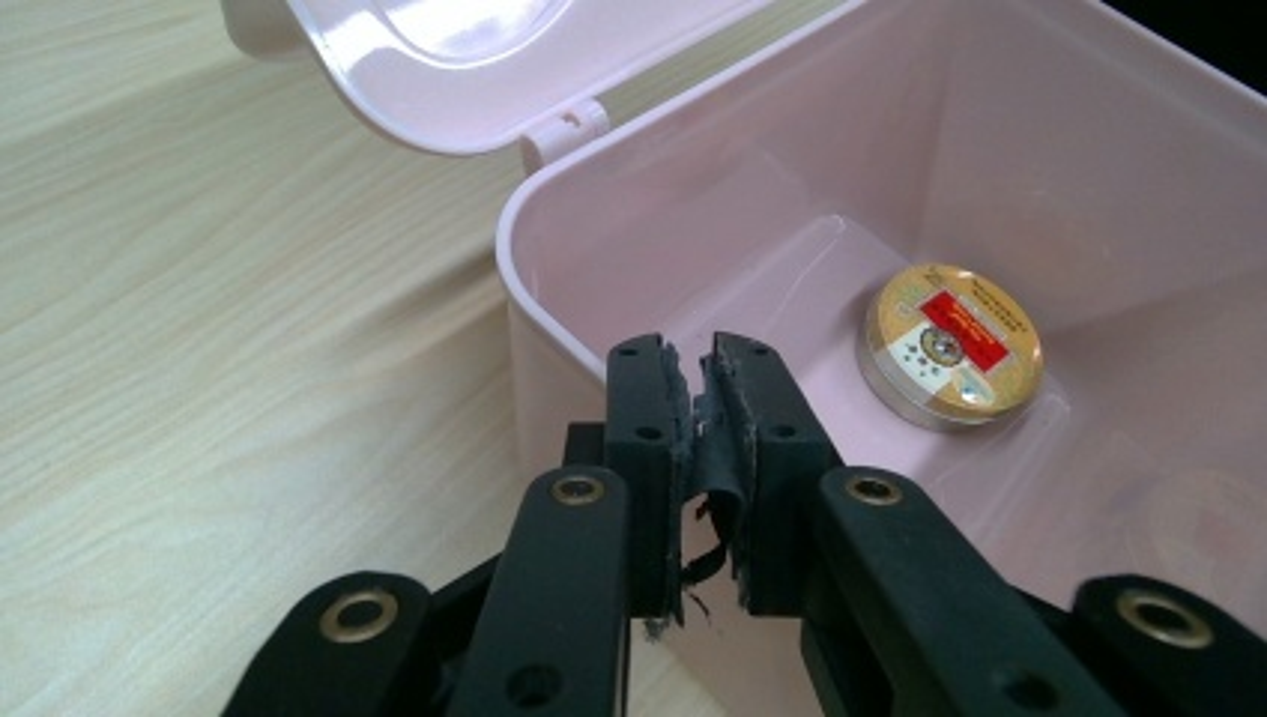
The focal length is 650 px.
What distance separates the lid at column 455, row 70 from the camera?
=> 19.4 centimeters
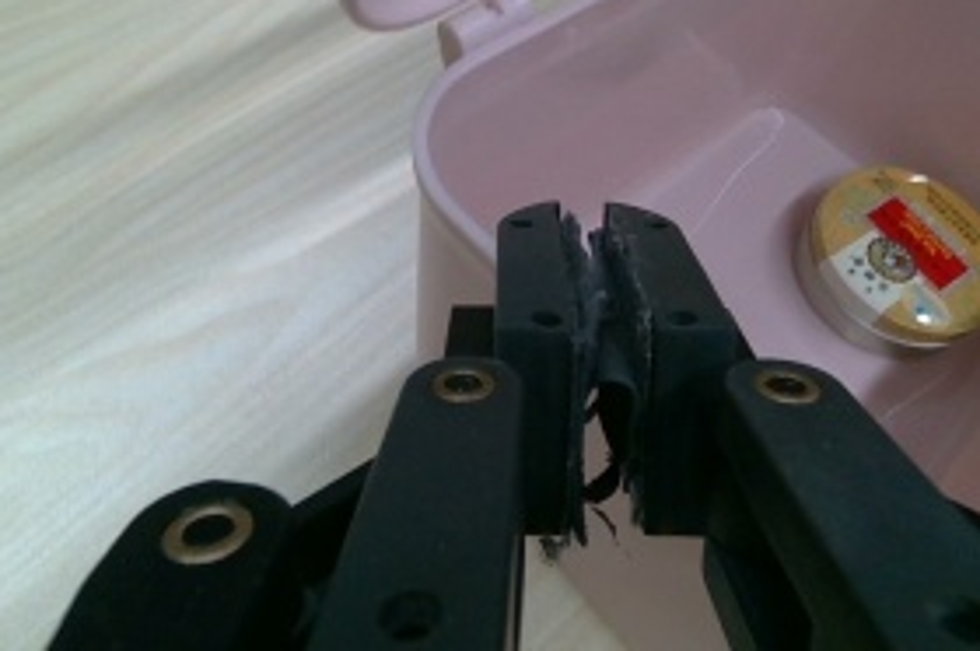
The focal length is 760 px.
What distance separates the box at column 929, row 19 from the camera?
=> 26.4 centimeters
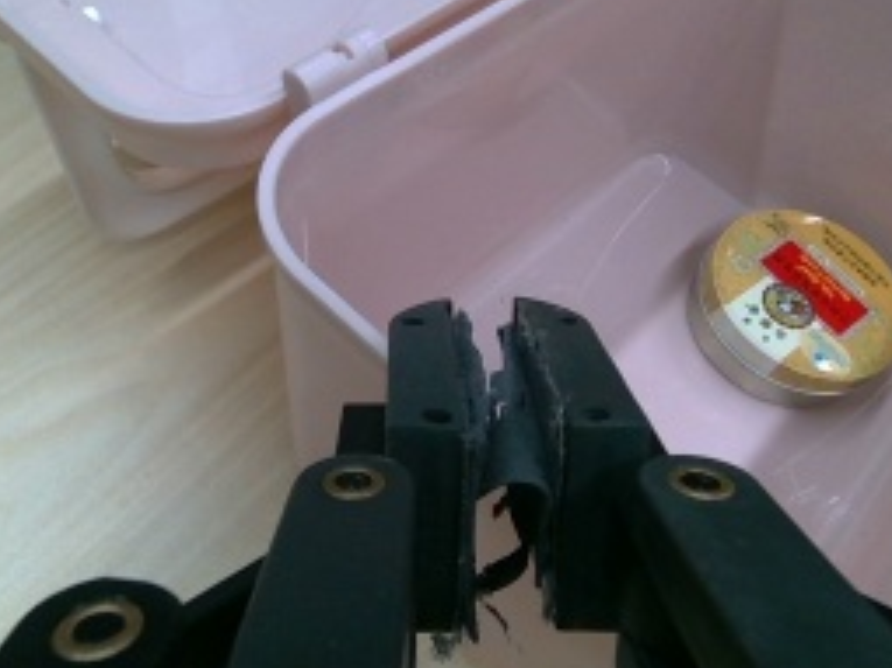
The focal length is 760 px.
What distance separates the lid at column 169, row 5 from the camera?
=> 19.4 centimeters
